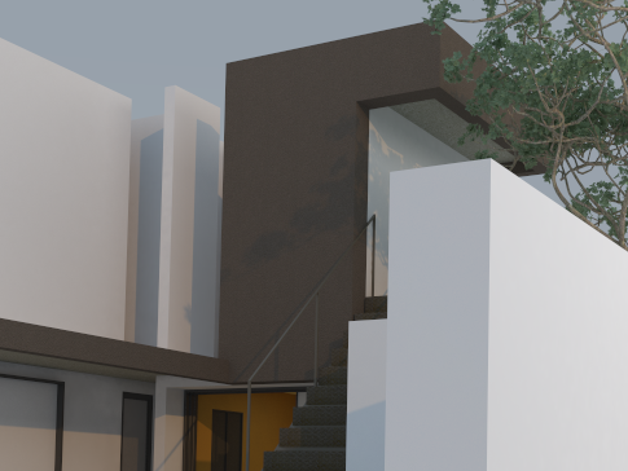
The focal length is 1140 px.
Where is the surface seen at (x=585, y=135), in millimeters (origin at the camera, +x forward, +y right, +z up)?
(11047, 2551, 923)

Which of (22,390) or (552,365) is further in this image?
(22,390)

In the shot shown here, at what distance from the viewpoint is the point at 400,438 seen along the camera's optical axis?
5.00 meters

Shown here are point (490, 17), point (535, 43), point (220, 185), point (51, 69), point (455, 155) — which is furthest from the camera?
point (220, 185)

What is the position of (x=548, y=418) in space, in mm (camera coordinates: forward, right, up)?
(5475, 1135, -879)

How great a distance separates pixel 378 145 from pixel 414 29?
1.35m

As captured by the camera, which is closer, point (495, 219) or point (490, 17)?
point (495, 219)

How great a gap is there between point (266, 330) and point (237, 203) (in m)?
1.56

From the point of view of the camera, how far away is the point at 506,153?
15206 mm

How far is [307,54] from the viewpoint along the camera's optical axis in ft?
43.6

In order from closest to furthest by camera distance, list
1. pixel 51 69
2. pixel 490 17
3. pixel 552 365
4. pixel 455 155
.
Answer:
pixel 552 365
pixel 490 17
pixel 51 69
pixel 455 155

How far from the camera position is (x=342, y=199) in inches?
499

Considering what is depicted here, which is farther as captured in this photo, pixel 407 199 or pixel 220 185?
pixel 220 185

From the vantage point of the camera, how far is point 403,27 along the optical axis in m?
12.7

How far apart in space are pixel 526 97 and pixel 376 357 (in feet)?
9.26

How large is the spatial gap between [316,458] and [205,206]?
214 inches

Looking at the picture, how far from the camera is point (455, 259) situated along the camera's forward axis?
16.5 feet

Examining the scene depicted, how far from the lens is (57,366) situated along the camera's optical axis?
42.9 feet

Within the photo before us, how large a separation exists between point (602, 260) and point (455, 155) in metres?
8.78

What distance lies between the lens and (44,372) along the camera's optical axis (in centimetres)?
1320

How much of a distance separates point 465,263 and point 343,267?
24.6ft

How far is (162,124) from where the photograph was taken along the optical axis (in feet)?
51.5

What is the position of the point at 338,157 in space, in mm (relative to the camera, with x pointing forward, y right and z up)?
(12822, 269, 841)
